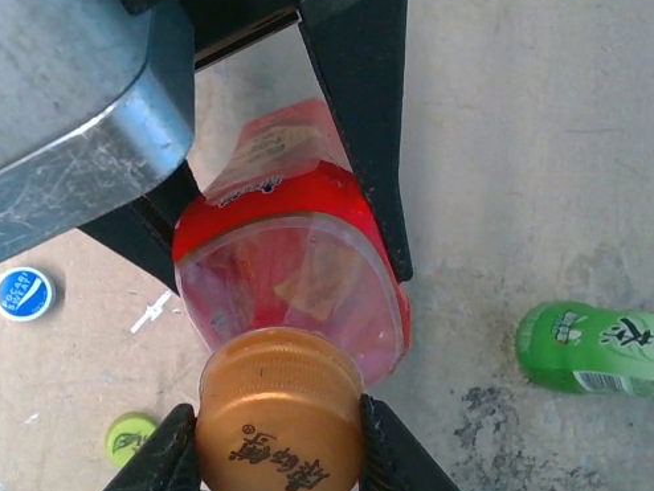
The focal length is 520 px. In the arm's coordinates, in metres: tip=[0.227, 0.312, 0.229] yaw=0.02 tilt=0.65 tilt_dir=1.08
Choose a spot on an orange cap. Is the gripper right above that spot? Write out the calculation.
Orange cap: pixel (280, 441)
Where the gripper would land: (280, 429)
Offset right in the picture ~ -0.004 m
Offset up in the picture ~ 0.001 m
Picture right, in the arm's axes = (cos(yaw), sin(yaw)) = (cos(0.02), sin(0.02)) = (1.000, 0.020)
Picture up, in the arm's axes = (-sin(yaw), cos(yaw)) = (-0.020, 1.000)
Move = offset right * picture right + offset up * picture up = -0.004 * (1.000, 0.020) + 0.001 * (-0.020, 1.000) = (-0.004, 0.001) m
New position = tip + move = (0.227, 0.312) + (-0.004, 0.001) = (0.223, 0.313) m
Length of the move = sqrt((-0.004)**2 + 0.001**2) = 0.004 m
Lined up (within 0.02 m)? 0.004 < 0.02, so yes
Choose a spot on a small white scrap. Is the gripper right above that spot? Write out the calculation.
Small white scrap: pixel (154, 311)
Where the gripper would land: (280, 429)
Offset right in the picture ~ 0.002 m
Offset up in the picture ~ 0.013 m
Picture right, in the arm's axes = (cos(yaw), sin(yaw)) = (cos(0.02), sin(0.02)) = (1.000, 0.020)
Picture up, in the arm's axes = (-sin(yaw), cos(yaw)) = (-0.020, 1.000)
Move = offset right * picture right + offset up * picture up = 0.002 * (1.000, 0.020) + 0.013 * (-0.020, 1.000) = (0.002, 0.013) m
New position = tip + move = (0.227, 0.312) + (0.002, 0.013) = (0.229, 0.325) m
Length of the move = sqrt(0.002**2 + 0.013**2) = 0.013 m
Lined up (within 0.02 m)? 0.013 < 0.02, so yes
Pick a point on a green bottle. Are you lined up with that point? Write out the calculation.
Green bottle: pixel (577, 347)
Where the gripper would land: (280, 429)
Offset right in the picture ~ 0.266 m
Offset up in the picture ~ -0.013 m (measured parallel to the ground, though from here the point appears above the landing spot)
Picture right, in the arm's axes = (cos(yaw), sin(yaw)) = (cos(0.02), sin(0.02)) = (1.000, 0.020)
Picture up, in the arm's axes = (-sin(yaw), cos(yaw)) = (-0.020, 1.000)
Move = offset right * picture right + offset up * picture up = 0.266 * (1.000, 0.020) + (-0.013) * (-0.020, 1.000) = (0.266, -0.008) m
New position = tip + move = (0.227, 0.312) + (0.266, -0.008) = (0.493, 0.304) m
Length of the move = sqrt(0.266**2 + (-0.008)**2) = 0.266 m
Lined up (within 0.02 m)? 0.266 >= 0.02, so no
